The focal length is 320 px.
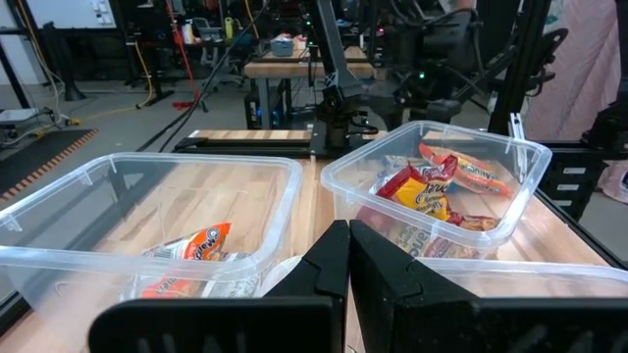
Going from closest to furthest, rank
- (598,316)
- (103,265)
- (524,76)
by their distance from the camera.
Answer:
(598,316) < (103,265) < (524,76)

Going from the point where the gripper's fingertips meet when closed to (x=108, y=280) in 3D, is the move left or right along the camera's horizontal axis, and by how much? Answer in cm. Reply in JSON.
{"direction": "left", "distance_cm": 18.2}

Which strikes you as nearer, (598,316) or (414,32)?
(598,316)

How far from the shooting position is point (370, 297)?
77 millimetres

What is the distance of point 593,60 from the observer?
247.9 cm

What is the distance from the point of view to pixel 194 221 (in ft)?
1.730

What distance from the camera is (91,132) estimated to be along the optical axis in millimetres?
3306

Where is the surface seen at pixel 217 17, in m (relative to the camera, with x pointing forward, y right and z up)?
(4.124, -1.305, 2.127)

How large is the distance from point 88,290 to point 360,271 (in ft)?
0.941

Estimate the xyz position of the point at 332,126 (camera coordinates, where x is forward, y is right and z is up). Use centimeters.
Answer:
(70.6, 3.4, 11.7)

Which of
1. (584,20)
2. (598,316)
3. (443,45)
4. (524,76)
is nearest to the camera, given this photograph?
(598,316)

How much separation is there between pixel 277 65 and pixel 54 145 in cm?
248.9

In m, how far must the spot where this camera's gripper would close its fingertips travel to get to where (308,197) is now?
0.497

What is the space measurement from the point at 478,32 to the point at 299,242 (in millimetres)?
422

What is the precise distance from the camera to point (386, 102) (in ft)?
1.708

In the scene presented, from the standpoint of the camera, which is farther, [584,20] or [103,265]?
[584,20]

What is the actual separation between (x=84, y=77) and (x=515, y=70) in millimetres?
5765

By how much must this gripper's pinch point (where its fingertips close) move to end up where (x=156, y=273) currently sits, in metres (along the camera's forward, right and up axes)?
(0.121, -0.128, -0.049)

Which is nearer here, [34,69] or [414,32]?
[414,32]

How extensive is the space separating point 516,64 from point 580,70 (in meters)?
2.645

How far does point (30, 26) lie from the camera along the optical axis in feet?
12.301

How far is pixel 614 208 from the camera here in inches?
86.39

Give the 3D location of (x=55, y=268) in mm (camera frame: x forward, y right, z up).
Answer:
(233, -194, -66)

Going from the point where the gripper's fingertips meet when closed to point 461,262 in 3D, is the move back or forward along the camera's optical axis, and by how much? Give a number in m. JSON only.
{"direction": "forward", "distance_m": 0.117}

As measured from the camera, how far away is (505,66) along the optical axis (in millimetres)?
665

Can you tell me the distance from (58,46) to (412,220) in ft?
17.283

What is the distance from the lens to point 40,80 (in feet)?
13.748
